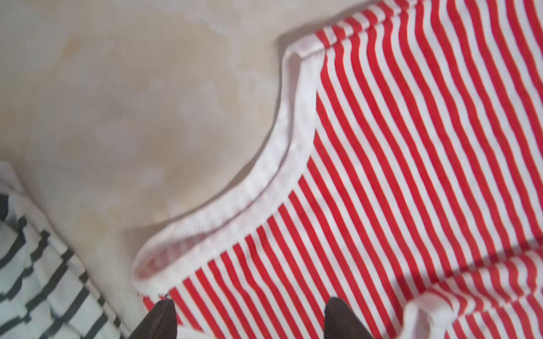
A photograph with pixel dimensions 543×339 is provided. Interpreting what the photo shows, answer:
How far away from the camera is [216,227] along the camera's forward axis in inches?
6.99

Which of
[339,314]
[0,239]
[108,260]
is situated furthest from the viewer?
[108,260]

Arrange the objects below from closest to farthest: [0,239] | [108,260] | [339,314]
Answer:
[339,314] < [0,239] < [108,260]

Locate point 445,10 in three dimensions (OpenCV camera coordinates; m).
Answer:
(0.095, -0.083, 0.164)

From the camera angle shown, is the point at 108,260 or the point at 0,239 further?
the point at 108,260

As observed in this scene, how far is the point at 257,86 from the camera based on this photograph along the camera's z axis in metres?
0.165

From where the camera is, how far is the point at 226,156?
17.0 cm

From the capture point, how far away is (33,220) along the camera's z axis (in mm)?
154

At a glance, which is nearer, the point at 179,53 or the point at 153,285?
the point at 179,53

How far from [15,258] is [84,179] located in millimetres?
52

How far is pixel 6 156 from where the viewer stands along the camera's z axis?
0.526ft

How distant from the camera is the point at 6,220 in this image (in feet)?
0.472

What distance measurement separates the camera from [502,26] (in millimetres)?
169

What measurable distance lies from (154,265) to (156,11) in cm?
14.5

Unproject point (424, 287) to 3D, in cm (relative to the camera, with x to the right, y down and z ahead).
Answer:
(9.7, 7.1, 19.3)

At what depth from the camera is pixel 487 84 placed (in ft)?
0.567

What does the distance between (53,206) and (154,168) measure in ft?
0.232

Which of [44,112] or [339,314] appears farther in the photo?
[44,112]

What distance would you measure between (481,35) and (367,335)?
17.0cm

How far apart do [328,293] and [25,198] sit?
0.642 feet

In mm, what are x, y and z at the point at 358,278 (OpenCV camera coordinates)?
(55, 65, 189)

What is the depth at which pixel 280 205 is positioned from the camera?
6.98 inches

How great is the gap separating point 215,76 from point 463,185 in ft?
0.527
